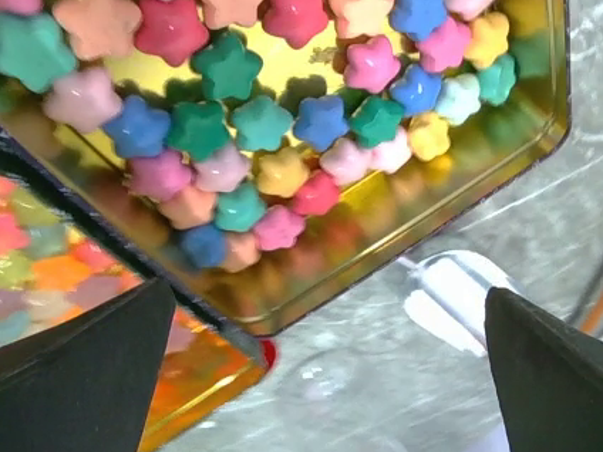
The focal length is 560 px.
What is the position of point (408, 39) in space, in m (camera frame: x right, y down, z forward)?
(0.044, -0.077, 0.226)

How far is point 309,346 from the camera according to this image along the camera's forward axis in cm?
37.0

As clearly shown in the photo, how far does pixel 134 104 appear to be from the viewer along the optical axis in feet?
0.641

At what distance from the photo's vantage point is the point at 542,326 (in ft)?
0.349

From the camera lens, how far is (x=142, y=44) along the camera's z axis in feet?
0.597

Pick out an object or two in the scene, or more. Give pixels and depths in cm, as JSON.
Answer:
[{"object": "golden tin", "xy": [538, 56], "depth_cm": 22.9}, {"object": "candies", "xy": [226, 67], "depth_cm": 19.3}]

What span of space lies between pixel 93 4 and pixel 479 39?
0.150 m

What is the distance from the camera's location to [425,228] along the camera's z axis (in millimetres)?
245

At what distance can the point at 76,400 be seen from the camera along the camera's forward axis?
0.102 m

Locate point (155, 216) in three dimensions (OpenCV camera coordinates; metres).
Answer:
(-0.058, -0.004, 0.229)

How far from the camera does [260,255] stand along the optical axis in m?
0.271

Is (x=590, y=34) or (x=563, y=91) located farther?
(x=590, y=34)

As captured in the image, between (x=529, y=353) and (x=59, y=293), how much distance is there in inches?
7.89

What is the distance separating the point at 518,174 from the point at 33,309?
21.7 centimetres

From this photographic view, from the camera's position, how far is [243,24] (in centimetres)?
18.8

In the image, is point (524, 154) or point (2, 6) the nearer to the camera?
point (2, 6)

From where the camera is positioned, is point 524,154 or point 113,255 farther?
point 524,154

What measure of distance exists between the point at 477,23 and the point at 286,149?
0.312 feet
